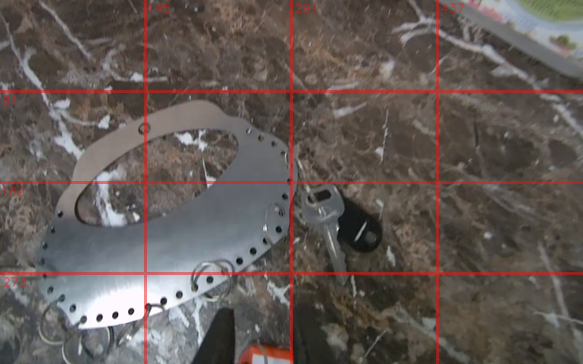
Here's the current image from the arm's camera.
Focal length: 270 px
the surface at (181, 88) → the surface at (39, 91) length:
11.3 centimetres.
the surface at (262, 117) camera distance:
18.7 centimetres.
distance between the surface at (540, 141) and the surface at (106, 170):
28.2 centimetres.
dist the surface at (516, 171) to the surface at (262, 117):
16.0 centimetres.
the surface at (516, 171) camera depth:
18.1 centimetres.
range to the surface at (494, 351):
15.9 centimetres.
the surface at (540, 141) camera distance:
18.6 centimetres.
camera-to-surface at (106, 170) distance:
17.6 centimetres.
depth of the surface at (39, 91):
18.8 centimetres.
